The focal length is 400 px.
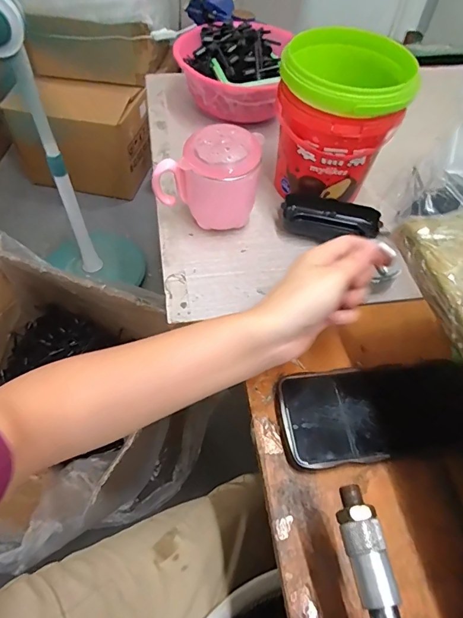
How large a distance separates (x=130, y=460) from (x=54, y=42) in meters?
1.346

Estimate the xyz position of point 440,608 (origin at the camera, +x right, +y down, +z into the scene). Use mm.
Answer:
(141, 202, 272)

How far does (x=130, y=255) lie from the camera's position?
4.304ft

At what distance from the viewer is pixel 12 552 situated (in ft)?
1.708

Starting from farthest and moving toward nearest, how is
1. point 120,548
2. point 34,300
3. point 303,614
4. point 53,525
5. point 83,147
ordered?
point 83,147 → point 34,300 → point 53,525 → point 120,548 → point 303,614

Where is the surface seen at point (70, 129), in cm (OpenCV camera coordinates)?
(-50.3, -56.0, 125.8)

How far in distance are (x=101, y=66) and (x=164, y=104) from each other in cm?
99.5

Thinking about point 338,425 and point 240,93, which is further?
point 240,93

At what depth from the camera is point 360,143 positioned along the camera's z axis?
40.6cm

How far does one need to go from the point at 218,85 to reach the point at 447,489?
1.670ft

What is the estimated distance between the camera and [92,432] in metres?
0.295

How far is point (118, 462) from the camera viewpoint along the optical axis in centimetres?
56.9

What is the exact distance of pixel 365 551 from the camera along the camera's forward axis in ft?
0.743

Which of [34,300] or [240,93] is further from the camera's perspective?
[34,300]

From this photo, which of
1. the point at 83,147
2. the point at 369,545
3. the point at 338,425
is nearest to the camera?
the point at 369,545

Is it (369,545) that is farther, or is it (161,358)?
(161,358)

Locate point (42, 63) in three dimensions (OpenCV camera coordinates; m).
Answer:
(-0.624, -0.808, 1.330)

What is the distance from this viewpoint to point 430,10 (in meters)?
1.475

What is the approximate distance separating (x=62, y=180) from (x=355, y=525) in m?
1.057

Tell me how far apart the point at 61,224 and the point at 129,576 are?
1393 mm

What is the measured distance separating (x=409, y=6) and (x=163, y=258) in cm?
158.3

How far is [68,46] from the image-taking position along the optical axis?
1.314 m

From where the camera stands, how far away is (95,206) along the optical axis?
1.524 m
